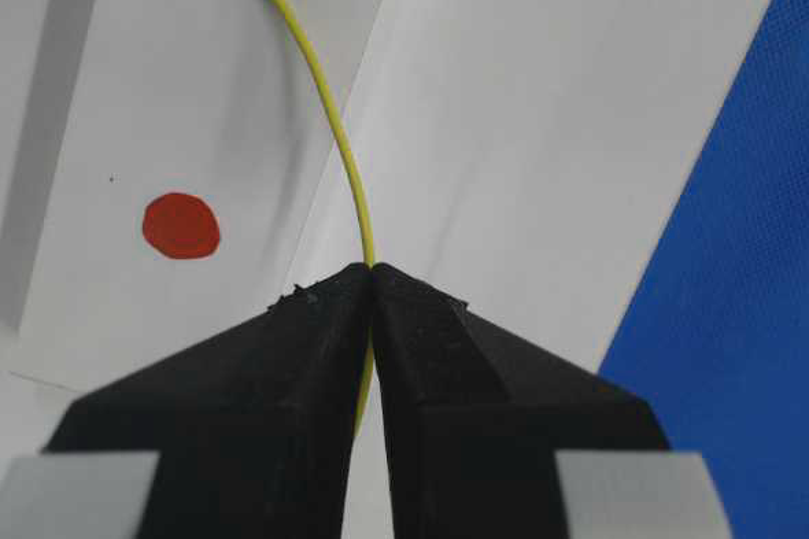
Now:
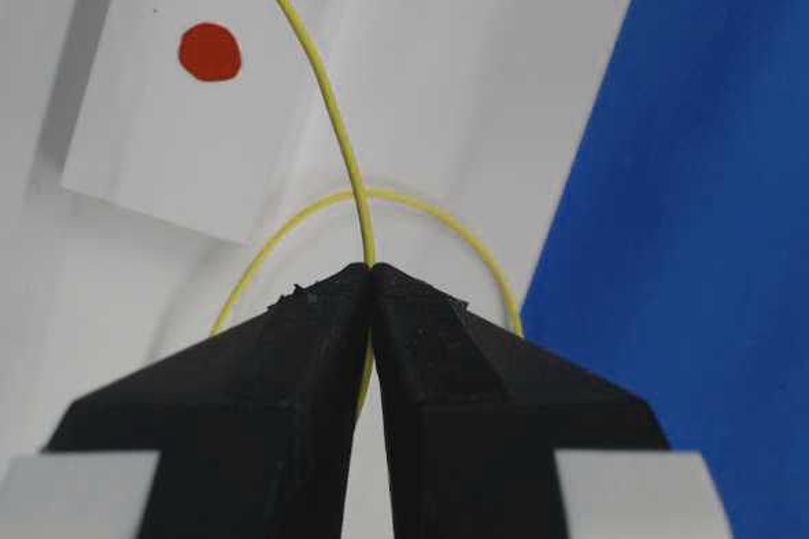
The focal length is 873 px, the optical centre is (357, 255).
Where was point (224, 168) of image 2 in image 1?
hidden
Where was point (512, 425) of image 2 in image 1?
on the gripper
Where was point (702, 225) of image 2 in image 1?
[768, 369]
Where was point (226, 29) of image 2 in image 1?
[200, 200]
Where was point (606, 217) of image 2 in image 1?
[656, 361]
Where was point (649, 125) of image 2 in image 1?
[716, 261]
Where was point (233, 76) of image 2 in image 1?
[211, 252]
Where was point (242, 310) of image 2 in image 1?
hidden
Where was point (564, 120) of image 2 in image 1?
[614, 262]
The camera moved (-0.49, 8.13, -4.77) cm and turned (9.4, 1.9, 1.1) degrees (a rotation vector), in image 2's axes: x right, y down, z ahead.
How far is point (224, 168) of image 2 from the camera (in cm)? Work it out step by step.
In image 1: hidden, so can't triangulate
Estimated depth ~ 24.6 cm
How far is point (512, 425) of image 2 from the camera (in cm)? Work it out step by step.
In image 1: it moves with the camera, so can't triangulate
Estimated depth ~ 7.3 cm
